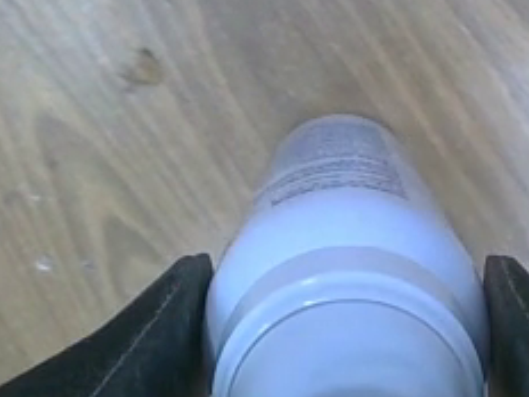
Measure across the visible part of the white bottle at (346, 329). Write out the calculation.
Real size ≈ 3.8 cm
Endpoints: (206, 329), (486, 329)
Apparent size = 486 − 206 = 280 px
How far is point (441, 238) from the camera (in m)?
0.127
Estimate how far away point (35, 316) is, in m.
0.262
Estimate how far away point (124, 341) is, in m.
0.106
